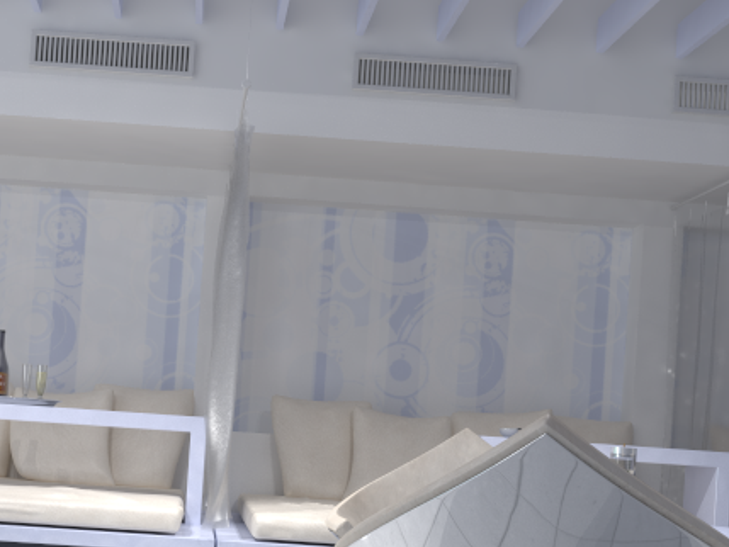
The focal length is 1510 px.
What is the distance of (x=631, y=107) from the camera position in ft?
22.3

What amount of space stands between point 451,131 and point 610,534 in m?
4.21

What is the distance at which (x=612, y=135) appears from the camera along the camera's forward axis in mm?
6773

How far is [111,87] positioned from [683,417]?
3.08 metres

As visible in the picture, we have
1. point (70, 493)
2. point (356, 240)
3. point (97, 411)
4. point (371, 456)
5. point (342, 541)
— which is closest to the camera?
point (342, 541)

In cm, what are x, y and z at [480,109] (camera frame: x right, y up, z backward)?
(49, 71, -672)

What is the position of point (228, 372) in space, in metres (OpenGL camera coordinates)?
(-0.51, -0.37, -5.58)

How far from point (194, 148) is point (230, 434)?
75.9 inches

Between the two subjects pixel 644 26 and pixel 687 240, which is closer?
pixel 644 26

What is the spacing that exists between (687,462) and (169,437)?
2.46m

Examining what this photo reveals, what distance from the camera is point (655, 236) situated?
25.5ft

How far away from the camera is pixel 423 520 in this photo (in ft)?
8.92

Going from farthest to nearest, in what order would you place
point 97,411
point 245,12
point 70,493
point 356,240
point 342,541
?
point 356,240
point 245,12
point 97,411
point 70,493
point 342,541

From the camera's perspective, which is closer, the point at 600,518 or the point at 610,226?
the point at 600,518

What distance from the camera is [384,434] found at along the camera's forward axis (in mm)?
7372

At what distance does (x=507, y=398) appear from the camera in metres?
7.82

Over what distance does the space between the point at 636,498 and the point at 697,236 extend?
16.2ft

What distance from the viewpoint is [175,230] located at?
772cm

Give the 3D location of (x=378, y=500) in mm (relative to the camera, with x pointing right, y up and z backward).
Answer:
(43, -711, -4708)

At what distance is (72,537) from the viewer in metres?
5.34

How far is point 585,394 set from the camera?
786 cm

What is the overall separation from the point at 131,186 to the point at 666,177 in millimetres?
2568

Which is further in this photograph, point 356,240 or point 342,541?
point 356,240
